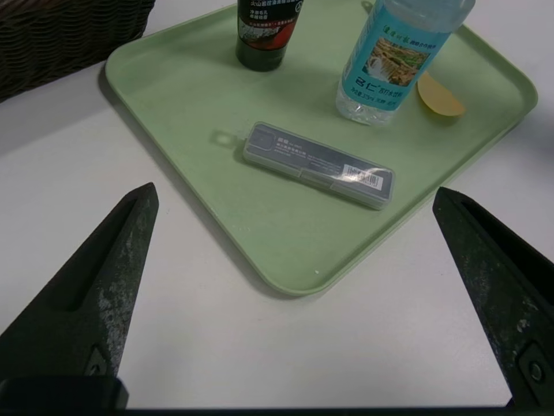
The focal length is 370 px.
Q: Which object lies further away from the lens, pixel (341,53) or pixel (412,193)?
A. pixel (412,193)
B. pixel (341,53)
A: B
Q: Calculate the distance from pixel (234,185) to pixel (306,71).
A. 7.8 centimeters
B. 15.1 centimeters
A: B
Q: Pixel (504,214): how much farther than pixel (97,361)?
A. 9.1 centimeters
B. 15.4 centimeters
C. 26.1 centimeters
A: C
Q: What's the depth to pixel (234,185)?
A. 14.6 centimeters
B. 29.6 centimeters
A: B
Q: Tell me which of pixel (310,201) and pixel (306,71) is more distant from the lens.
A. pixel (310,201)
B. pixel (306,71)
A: B
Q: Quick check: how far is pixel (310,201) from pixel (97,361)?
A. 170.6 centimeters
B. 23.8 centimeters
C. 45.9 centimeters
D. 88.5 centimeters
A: B
